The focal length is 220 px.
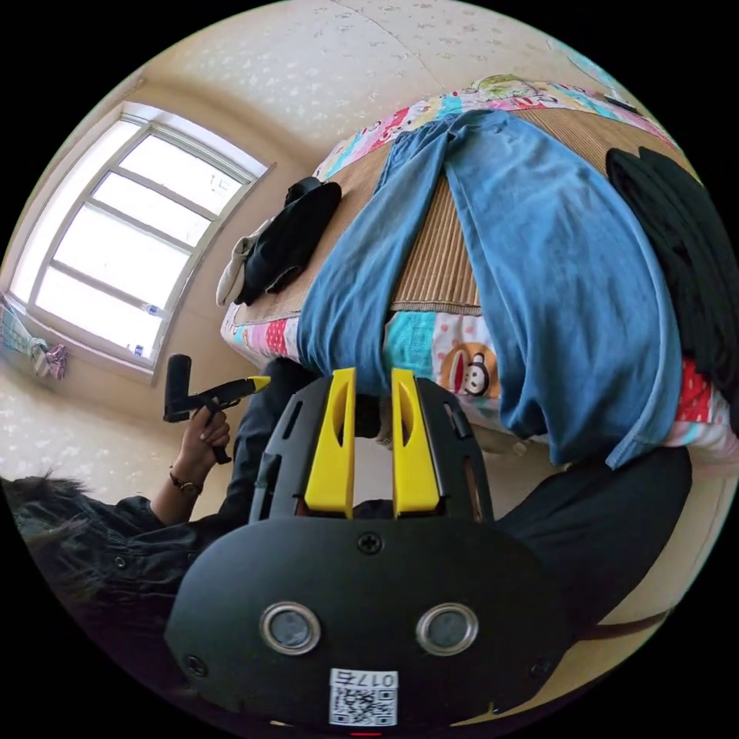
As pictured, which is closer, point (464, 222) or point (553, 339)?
point (553, 339)

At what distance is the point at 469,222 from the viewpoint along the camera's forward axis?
0.827ft

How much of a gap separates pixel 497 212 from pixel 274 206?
1981 millimetres

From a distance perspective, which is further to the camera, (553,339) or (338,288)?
(338,288)

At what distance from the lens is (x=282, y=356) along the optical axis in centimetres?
53.0

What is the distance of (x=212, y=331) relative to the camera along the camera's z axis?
4.478ft

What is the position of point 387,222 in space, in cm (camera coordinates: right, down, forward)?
(3.1, -29.8, 35.1)

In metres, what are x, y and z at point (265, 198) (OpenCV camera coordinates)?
(-0.896, -1.518, 1.329)

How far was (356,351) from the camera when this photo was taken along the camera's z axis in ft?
1.076

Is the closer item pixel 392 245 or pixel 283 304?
pixel 392 245

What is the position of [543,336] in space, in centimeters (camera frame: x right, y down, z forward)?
(16.1, -3.9, 16.2)

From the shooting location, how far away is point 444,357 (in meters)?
0.248

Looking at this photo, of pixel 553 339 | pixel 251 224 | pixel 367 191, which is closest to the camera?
pixel 553 339

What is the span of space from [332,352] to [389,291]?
0.140 metres

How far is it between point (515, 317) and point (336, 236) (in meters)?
0.499

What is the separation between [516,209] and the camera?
0.676 feet

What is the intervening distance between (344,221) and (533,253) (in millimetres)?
511

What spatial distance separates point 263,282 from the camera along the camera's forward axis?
1.912 ft

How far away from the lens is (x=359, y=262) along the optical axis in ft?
1.152

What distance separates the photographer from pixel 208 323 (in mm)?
1334

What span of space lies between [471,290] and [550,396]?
15.1 centimetres

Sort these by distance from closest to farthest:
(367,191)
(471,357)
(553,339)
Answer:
(553,339) < (471,357) < (367,191)

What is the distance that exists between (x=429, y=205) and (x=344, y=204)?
39.3 cm
